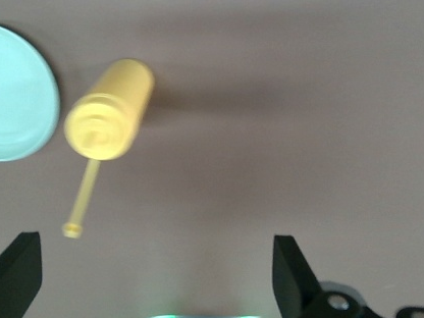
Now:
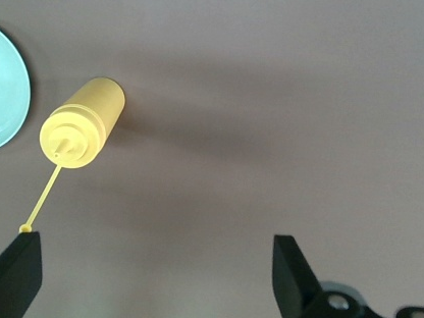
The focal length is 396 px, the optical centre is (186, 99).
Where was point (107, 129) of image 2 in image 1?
[139, 112]
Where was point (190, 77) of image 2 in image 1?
[214, 41]
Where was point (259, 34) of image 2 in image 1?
out of view
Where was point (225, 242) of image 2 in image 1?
[282, 202]
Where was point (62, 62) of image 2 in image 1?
[80, 51]
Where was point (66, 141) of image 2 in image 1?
[94, 133]
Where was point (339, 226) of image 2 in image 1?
[402, 168]
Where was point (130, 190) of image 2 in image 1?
[175, 166]
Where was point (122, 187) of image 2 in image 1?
[166, 164]
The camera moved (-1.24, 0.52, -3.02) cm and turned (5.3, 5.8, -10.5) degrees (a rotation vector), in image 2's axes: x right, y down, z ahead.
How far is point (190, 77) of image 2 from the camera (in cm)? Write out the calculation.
Match in image 1: (214, 41)
Lens distortion: small
With the camera's turn undone = (214, 41) rotated by (-5.3, -5.8, 10.5) degrees = (181, 80)
Disparity in x = 181 - 190 = -9 px, too small to triangulate
Estimated depth ≈ 54.8 cm
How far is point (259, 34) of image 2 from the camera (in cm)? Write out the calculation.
Match in image 1: out of view, so can't triangulate
Estimated depth ≈ 53.2 cm
